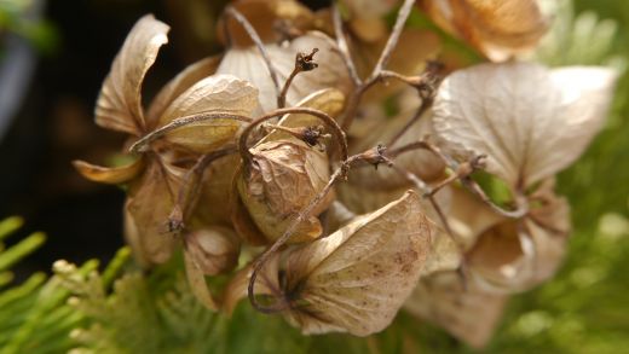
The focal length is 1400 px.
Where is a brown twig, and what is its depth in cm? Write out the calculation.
Location: (463, 177)
Edges: (407, 144), (527, 212)
Span in pixels = √((527 − 407)² + (212 − 144)²) = 138 px
Real span ≈ 1.6 cm
Depth = focal length × real span / span in pixels = 1400 × 1.6 / 138 = 16.2 cm
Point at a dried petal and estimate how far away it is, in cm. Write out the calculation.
Location: (523, 116)
Edges: (436, 119), (605, 111)
Span in pixels = √((605 − 436)² + (119 − 111)²) = 169 px
Real span ≈ 2.0 cm
Depth = focal length × real span / span in pixels = 1400 × 2.0 / 169 = 16.6 cm
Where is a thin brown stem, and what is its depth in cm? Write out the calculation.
Location: (295, 225)
Edges: (249, 301), (373, 149)
Span in pixels = √((373 − 249)² + (301 − 149)²) = 196 px
Real span ≈ 2.1 cm
Depth = focal length × real span / span in pixels = 1400 × 2.1 / 196 = 15.0 cm
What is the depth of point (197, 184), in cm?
15.7
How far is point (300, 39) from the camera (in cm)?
17.0
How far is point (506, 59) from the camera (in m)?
0.175
